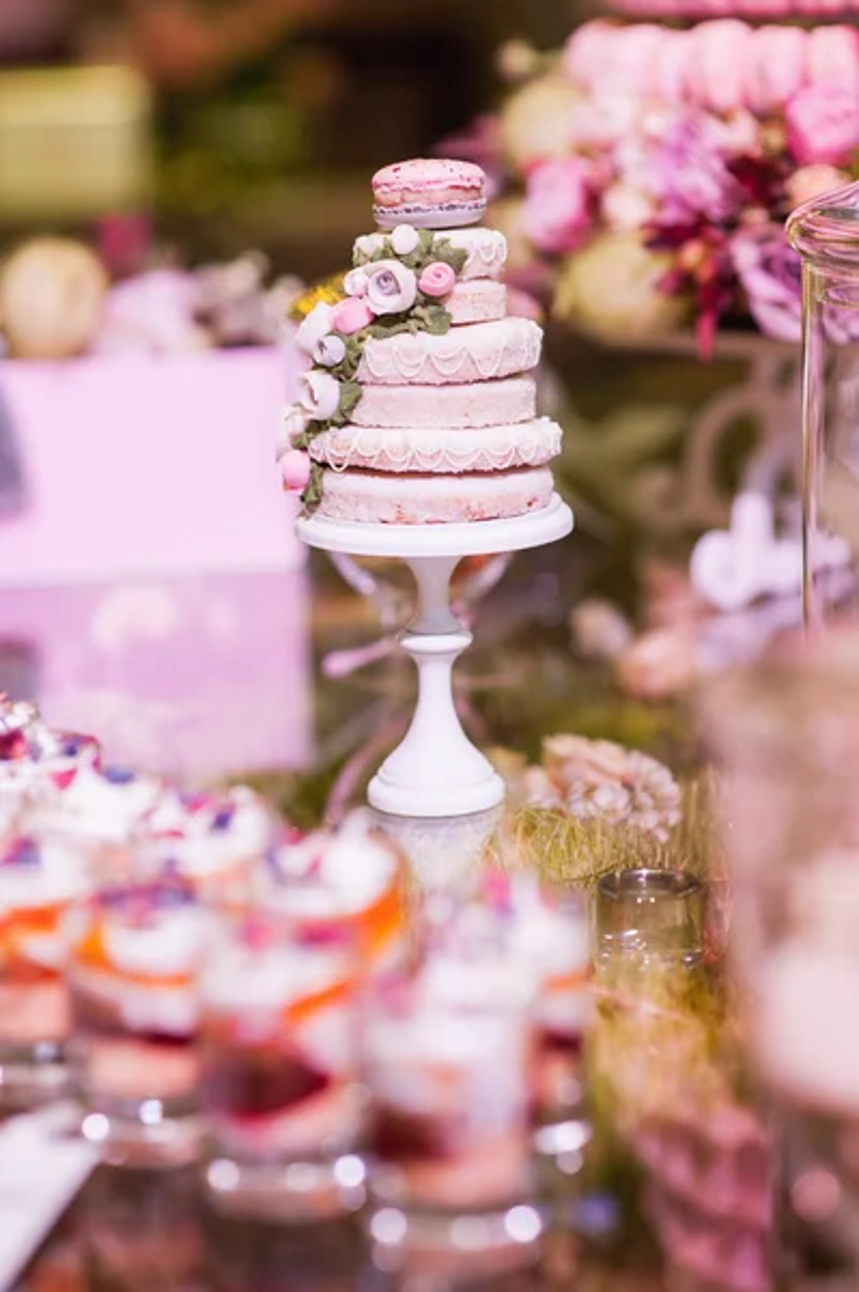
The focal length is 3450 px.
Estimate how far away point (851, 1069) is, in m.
0.908
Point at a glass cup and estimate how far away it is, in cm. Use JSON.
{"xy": [280, 1066], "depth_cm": 94.0}
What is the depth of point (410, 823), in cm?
122.5
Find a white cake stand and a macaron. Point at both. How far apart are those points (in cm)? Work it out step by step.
White cake stand: pixel (435, 653), depth ≈ 126.4 cm
Macaron: pixel (429, 194), depth ≈ 121.4 cm
Gap across the image ≈ 16.2 cm
Depth gap = 126.4 - 121.4 = 5.0 cm
Distance = √(gap across the image² + depth gap²) = √(16.2² + 5.0²) = 17.0 cm
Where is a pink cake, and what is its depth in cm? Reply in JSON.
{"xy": [420, 369], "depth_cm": 120.8}
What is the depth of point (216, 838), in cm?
101.2
